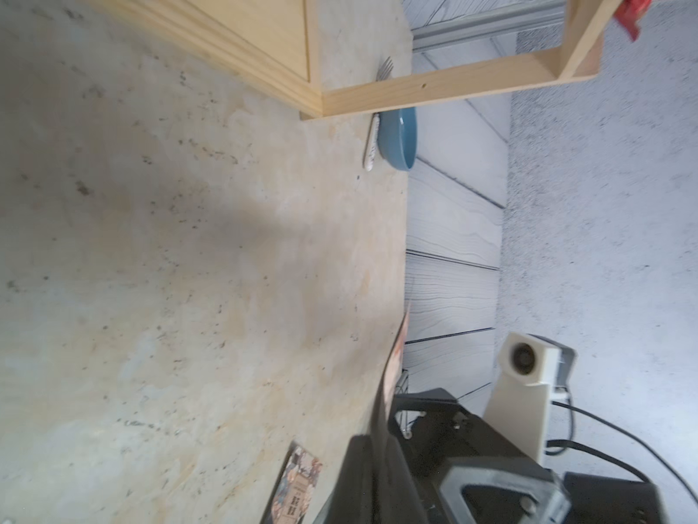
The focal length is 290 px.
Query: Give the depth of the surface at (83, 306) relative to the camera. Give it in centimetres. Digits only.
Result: 13.8
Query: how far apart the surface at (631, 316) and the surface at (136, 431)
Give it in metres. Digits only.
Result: 0.760
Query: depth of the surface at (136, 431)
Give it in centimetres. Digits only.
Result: 15.9
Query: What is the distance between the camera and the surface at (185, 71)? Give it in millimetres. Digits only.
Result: 180
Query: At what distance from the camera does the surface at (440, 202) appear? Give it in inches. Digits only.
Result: 26.5
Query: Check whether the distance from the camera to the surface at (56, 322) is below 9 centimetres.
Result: nope
